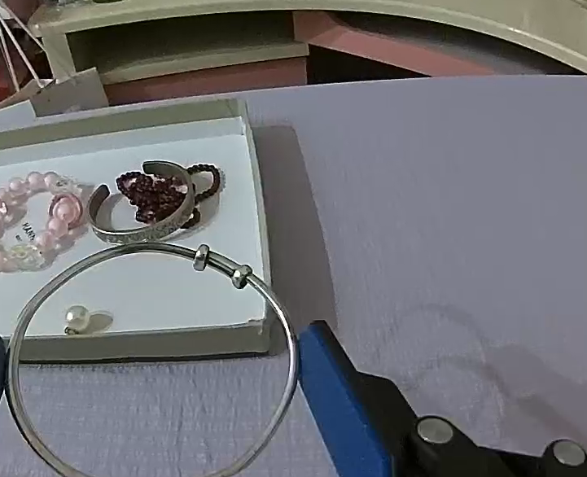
front-most of the surface at x=229, y=76, the surface at x=354, y=94 = the surface at x=354, y=94
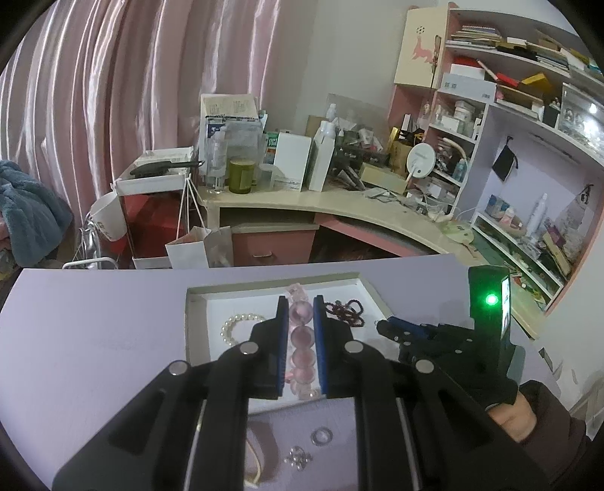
front-most of the surface at x=467, y=139, the surface at x=432, y=333 = the surface at x=432, y=333
